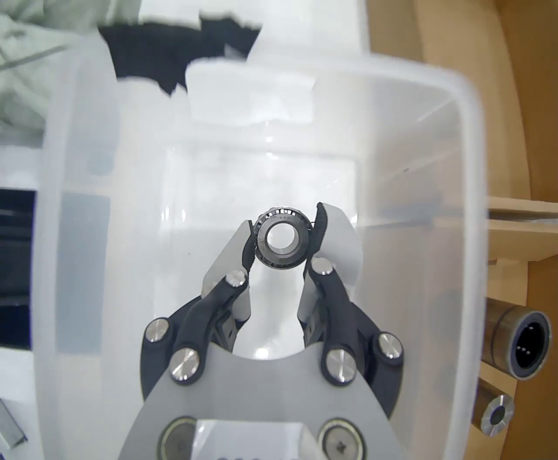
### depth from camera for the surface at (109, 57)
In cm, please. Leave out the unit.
8.7

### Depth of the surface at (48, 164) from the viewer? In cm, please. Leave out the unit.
7.7

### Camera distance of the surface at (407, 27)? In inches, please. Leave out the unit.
5.6

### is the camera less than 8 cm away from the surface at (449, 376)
nope

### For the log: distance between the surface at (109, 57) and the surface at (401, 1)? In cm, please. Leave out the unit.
20.9

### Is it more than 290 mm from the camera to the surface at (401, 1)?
nope

